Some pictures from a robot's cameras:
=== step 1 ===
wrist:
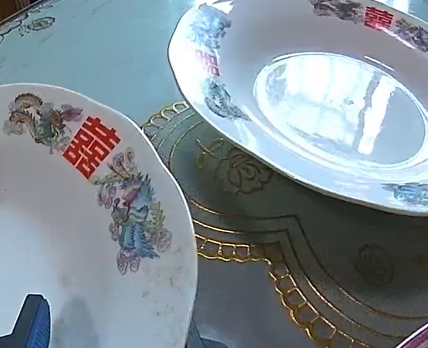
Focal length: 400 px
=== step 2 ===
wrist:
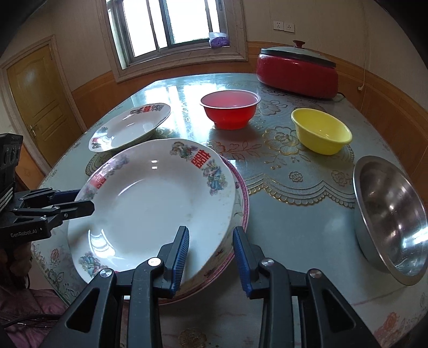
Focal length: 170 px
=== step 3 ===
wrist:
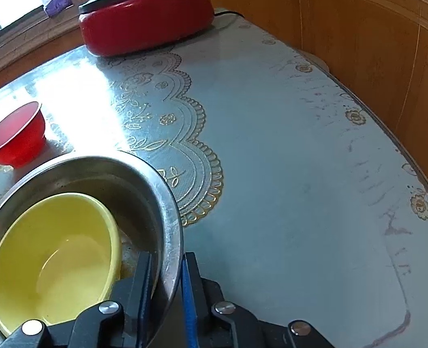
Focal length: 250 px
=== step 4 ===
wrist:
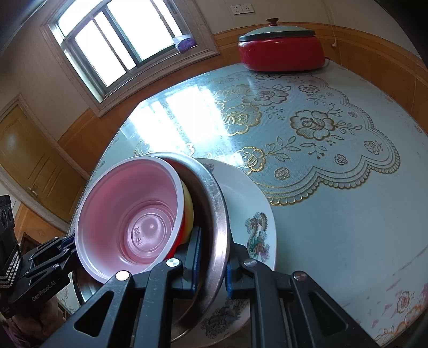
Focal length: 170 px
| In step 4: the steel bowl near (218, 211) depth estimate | 0.102 metres. |
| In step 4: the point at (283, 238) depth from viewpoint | 0.158 metres. |
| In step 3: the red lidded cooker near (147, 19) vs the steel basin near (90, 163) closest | The steel basin. |
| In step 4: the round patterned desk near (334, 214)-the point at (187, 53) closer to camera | The round patterned desk near (334, 214). |
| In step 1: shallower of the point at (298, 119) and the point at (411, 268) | The point at (411, 268). |
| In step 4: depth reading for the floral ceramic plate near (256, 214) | 0.129 metres. |
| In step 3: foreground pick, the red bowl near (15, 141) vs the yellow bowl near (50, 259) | The yellow bowl. |
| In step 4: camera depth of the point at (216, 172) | 0.175 metres. |
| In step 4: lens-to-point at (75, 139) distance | 1.622 metres. |
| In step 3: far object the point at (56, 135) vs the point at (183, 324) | The point at (56, 135). |
